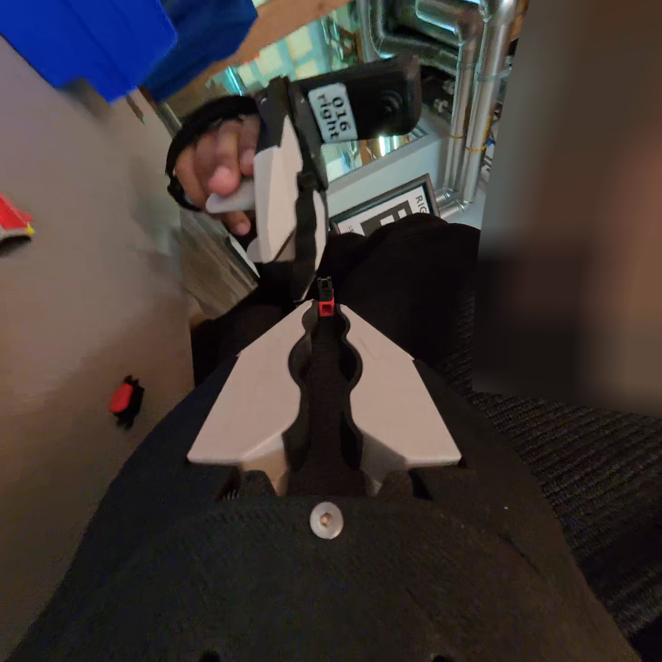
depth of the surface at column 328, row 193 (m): 3.017
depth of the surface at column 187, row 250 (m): 2.003
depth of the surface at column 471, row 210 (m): 3.014
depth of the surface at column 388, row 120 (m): 0.208
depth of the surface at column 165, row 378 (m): 0.184
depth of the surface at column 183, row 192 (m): 0.223
